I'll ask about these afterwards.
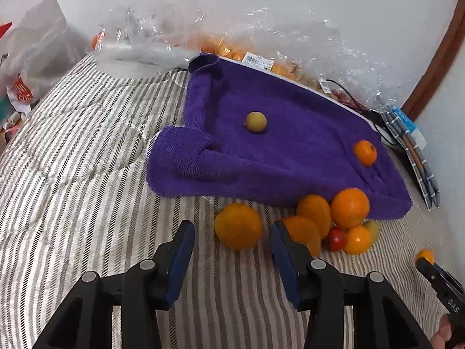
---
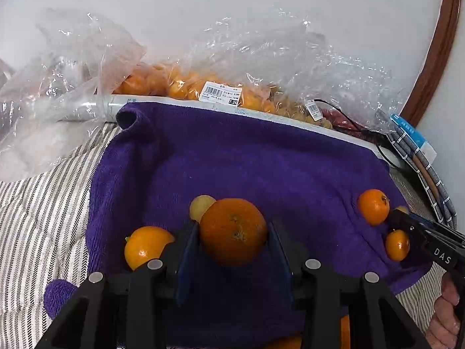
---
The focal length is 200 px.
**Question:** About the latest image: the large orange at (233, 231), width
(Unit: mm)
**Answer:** Approximately 38 mm.

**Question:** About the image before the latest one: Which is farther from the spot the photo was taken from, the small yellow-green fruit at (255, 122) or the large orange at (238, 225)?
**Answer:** The small yellow-green fruit is deeper.

